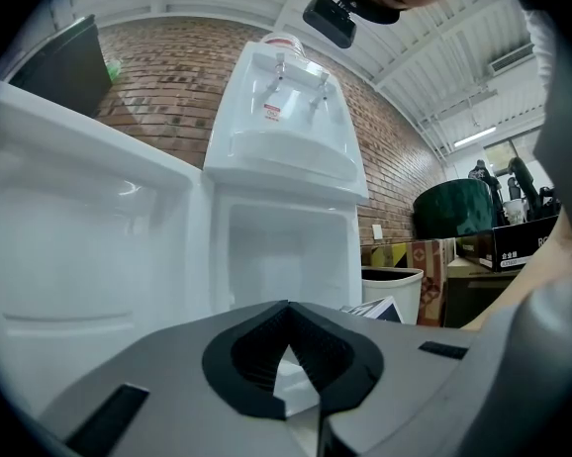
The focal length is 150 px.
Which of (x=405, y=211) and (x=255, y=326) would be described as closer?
(x=255, y=326)

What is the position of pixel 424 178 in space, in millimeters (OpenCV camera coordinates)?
(1958, -696, 1585)

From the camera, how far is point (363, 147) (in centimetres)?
98.6

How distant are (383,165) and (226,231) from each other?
1359 millimetres

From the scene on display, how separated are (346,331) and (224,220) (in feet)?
0.643

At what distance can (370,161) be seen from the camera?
0.981 meters

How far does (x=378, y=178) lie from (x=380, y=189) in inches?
3.63

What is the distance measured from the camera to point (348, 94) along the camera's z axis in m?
1.166

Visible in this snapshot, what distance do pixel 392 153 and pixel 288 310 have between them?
1.761 metres

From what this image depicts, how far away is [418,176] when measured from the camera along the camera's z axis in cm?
145.5

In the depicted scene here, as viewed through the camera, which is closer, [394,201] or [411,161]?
[394,201]

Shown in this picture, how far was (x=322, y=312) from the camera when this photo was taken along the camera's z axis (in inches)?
3.30

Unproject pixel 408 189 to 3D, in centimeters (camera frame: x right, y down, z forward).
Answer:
(121.9, -38.3, 120.6)

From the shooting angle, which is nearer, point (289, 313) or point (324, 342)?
point (324, 342)

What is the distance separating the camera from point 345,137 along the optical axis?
32.5 centimetres

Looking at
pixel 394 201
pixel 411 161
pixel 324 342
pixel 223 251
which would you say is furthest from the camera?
pixel 411 161

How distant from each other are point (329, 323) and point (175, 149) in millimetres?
640

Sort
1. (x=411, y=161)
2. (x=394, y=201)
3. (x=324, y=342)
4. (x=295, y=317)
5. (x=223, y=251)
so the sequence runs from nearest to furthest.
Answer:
(x=324, y=342), (x=295, y=317), (x=223, y=251), (x=394, y=201), (x=411, y=161)

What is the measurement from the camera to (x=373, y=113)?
130.0 cm

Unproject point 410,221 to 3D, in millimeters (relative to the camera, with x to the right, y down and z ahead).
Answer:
(1101, -57, 1092)

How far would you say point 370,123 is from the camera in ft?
3.866

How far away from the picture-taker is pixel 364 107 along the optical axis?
123.3 cm

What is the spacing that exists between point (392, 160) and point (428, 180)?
123.2 centimetres
